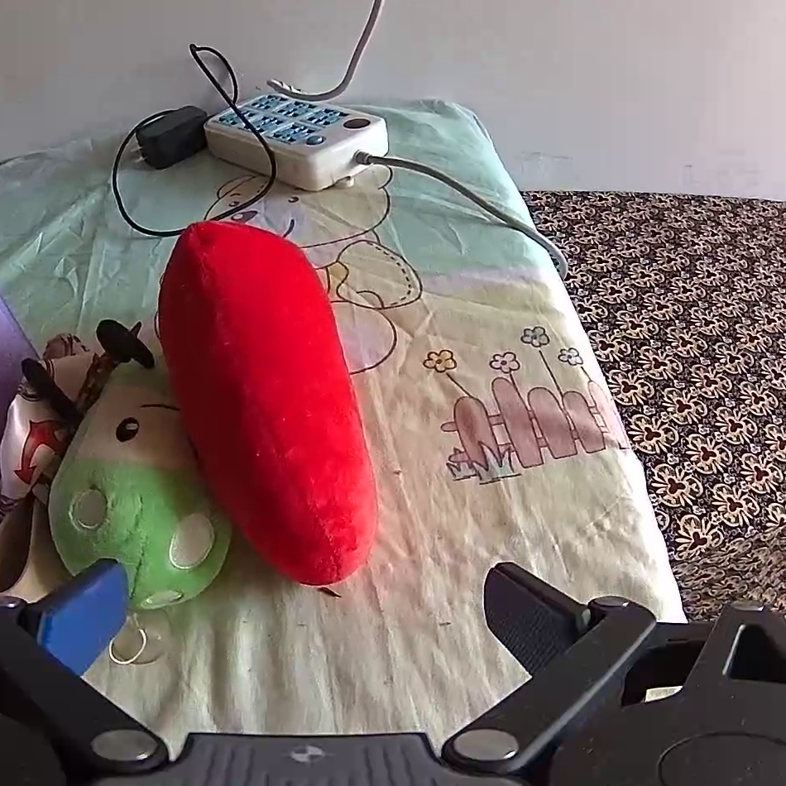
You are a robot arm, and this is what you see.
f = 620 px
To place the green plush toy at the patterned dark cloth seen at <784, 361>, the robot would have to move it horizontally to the right in the image.
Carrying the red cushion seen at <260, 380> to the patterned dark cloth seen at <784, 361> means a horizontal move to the right in the frame.
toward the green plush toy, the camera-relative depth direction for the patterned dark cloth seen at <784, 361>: closer
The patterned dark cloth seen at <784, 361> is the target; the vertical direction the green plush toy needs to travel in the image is up.
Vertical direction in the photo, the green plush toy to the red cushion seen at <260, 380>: up.
